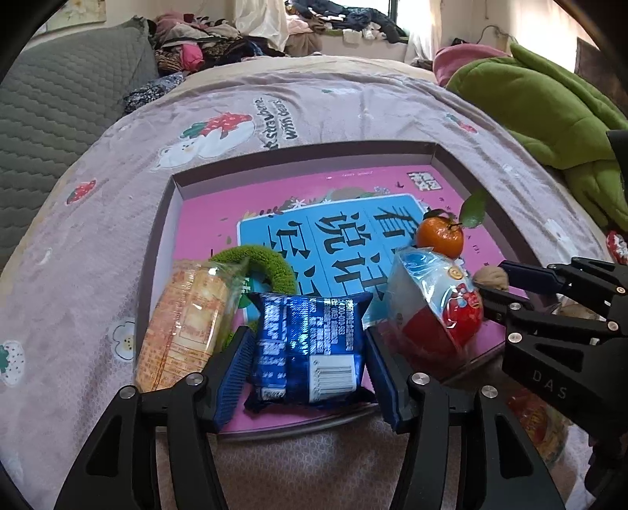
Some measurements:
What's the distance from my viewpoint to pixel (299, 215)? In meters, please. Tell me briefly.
In this image, the depth of pixel (299, 215) is roughly 0.201 m.
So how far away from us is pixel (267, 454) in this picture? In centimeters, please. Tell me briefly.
The distance from the camera to pixel (267, 454) is 10.3 cm.
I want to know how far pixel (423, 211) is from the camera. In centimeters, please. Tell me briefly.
Pixel (423, 211) appears at a camera distance of 20.4 cm.
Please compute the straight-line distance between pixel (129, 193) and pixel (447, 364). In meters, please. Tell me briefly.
The straight-line distance between pixel (129, 193) and pixel (447, 364) is 0.355 m.
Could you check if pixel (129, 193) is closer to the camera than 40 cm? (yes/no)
yes
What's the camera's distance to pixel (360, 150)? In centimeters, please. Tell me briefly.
The depth of pixel (360, 150) is 23.1 cm.
